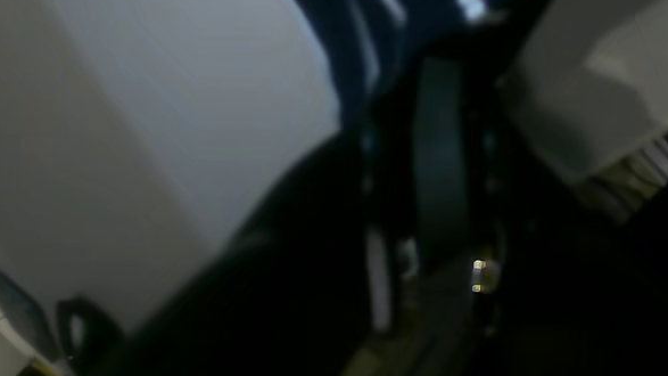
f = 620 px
the surface at (315, 67) camera depth = 20 centimetres
the surface at (215, 17) z-depth = 22 centimetres
measured depth of the surface at (159, 119) = 30 centimetres
